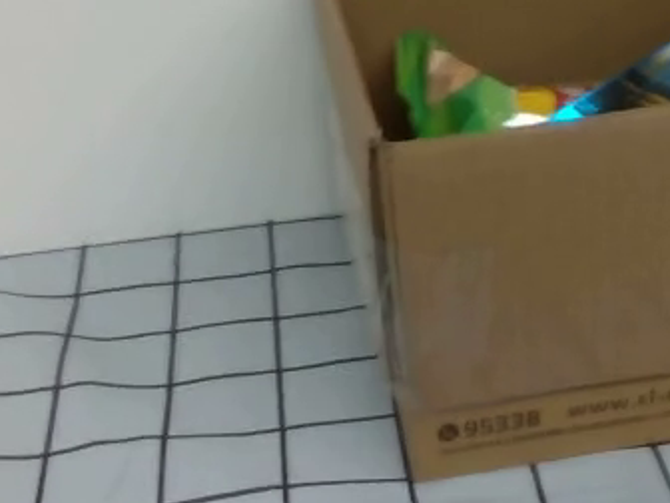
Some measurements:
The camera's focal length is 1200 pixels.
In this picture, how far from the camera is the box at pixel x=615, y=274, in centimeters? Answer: 42.0 cm
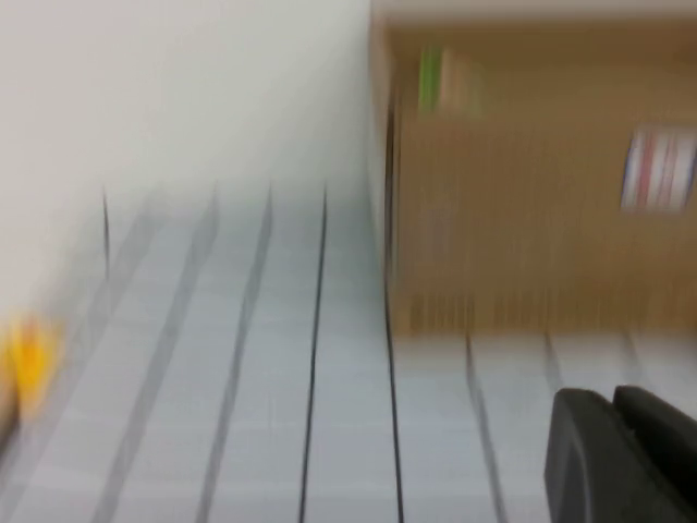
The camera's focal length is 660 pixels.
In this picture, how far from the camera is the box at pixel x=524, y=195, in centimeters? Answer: 36.3 cm
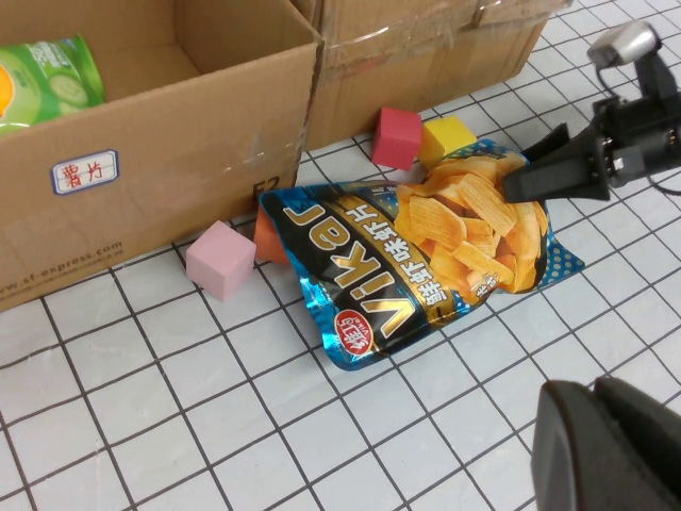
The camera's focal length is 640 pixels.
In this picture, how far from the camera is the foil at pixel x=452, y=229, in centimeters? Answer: 47.3 cm
